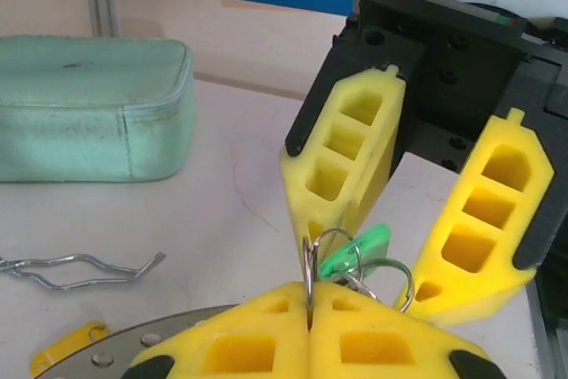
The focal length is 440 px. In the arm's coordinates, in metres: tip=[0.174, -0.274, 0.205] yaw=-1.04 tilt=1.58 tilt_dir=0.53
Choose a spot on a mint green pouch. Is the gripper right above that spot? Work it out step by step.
Mint green pouch: at (62, 104)
Going straight down, the gripper lands: below the picture
Gap right in the picture ≈ -0.233 m
Gap up in the picture ≈ 0.329 m
Picture right, in the arm's axes = (cos(yaw), sin(yaw)) = (cos(-1.04), sin(-1.04)) = (0.506, -0.862)
Picture up, in the arm's axes = (-sin(yaw), cos(yaw)) = (0.862, 0.506)
Move = gap right × picture right + gap up × picture up = -0.233 × (0.506, -0.862) + 0.329 × (0.862, 0.506) = (0.166, 0.367) m
Target = tip + move = (0.174, -0.274) + (0.166, 0.367) = (0.340, 0.093) m
Distance to move = √(0.166² + 0.367²) = 0.403 m
Lined up (within 0.02 m)? 0.403 ≥ 0.02, so no
